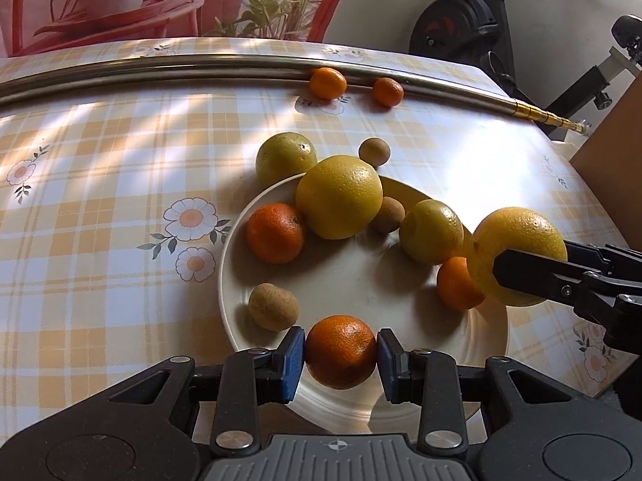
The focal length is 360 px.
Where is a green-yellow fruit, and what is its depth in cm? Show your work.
Position in the image: (285, 158)
Opposite edges: (255, 166), (312, 145)
Apparent size = √((312 - 255)² + (166 - 145)²) = 61 px
Physical size ≈ 4.5 cm
Depth = focal length · physical size / apparent size = 360 · 4.5 / 61 = 26.6 cm
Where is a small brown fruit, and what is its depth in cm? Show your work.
Position in the image: (374, 152)
Opposite edges: (362, 143), (387, 160)
Apparent size = √((387 - 362)² + (160 - 143)²) = 30 px
Physical size ≈ 2.8 cm
Depth = focal length · physical size / apparent size = 360 · 2.8 / 30 = 33.6 cm
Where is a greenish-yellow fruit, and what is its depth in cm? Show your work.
Position in the image: (430, 231)
Opposite edges: (431, 199), (432, 265)
Apparent size = √((432 - 431)² + (265 - 199)²) = 66 px
Physical size ≈ 4.7 cm
Depth = focal length · physical size / apparent size = 360 · 4.7 / 66 = 25.6 cm
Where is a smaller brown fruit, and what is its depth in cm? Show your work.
Position in the image: (385, 214)
Opposite edges: (380, 234), (397, 201)
Apparent size = √((397 - 380)² + (234 - 201)²) = 37 px
Physical size ≈ 2.8 cm
Depth = focal length · physical size / apparent size = 360 · 2.8 / 37 = 27.2 cm
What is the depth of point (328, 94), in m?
0.36
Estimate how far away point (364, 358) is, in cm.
13.2
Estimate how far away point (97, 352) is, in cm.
16.5
